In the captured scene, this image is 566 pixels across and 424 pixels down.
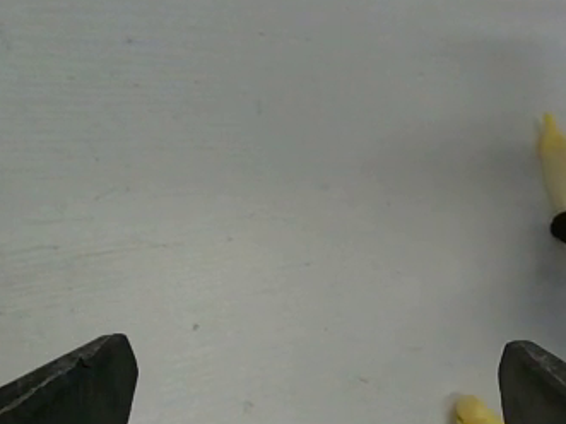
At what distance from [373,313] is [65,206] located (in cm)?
16.3

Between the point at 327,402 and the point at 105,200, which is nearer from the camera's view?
the point at 105,200

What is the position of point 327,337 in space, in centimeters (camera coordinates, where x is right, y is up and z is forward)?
(2.3, -6.4, 33.9)

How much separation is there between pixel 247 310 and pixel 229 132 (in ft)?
0.29

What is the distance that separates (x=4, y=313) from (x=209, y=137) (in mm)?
124

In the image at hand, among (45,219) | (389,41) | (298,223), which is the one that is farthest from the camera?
(389,41)

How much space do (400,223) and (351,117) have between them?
2.57 inches

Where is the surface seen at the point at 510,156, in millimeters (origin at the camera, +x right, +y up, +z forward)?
(148, 36, 431)

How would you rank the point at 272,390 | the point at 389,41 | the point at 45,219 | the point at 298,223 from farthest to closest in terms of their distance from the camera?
1. the point at 389,41
2. the point at 298,223
3. the point at 272,390
4. the point at 45,219

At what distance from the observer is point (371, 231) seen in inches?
14.45

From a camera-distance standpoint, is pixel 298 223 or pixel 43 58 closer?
pixel 43 58

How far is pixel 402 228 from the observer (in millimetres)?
377

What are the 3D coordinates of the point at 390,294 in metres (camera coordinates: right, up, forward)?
(0.059, -0.046, 0.363)

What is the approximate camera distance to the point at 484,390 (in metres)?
0.38

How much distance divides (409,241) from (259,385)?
0.12 meters

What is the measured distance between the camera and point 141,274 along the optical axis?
30.5 cm

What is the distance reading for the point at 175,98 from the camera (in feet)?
1.10

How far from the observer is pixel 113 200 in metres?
0.31

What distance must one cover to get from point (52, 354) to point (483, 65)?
12.44 inches

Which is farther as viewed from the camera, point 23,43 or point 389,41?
point 389,41

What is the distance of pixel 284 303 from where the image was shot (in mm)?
333

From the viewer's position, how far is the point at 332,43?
386 millimetres

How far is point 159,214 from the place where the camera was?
0.32 metres
